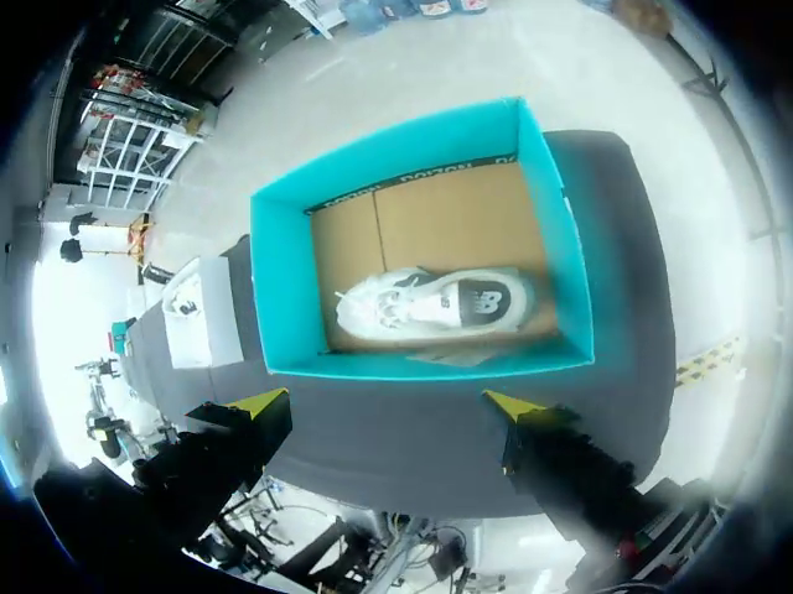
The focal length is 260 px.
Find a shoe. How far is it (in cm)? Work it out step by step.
Position in the image: (409, 303)
Edge pixels: (435, 275), (437, 338)
Size in the image = √((437 − 435)² + (338 − 275)²) = 63 px
Actual size ≈ 7.7 cm
Depth = focal length × actual size ÷ size in the image = 260 × 7.7 ÷ 63 = 31.8 cm
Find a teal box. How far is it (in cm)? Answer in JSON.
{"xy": [497, 129], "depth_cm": 25.4}
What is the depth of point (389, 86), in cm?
121.5
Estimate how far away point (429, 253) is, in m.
0.396
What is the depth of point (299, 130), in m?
1.505
